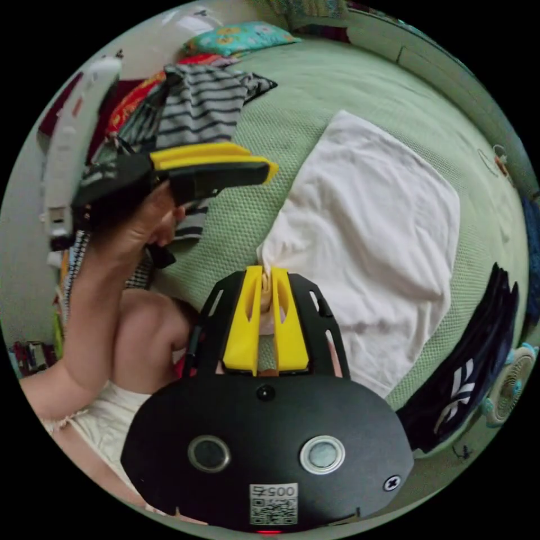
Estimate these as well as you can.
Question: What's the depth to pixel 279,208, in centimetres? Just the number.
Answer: 24.3

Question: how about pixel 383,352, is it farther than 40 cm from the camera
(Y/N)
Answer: N.

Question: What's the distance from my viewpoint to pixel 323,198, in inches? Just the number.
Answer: 9.0

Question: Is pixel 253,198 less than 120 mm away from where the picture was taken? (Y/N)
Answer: N.

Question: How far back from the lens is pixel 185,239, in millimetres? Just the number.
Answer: 280

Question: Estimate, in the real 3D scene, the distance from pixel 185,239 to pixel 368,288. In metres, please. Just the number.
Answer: 0.336

